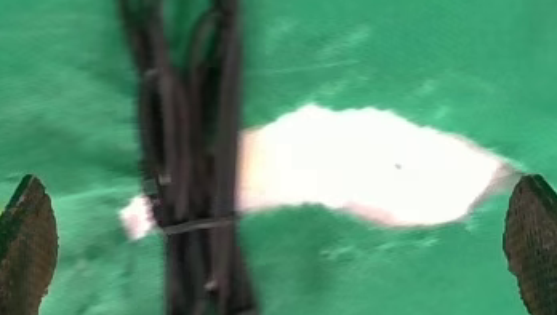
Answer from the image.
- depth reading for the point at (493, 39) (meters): 0.192
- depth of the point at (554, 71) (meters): 0.195
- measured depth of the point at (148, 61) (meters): 0.179
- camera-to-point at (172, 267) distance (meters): 0.184
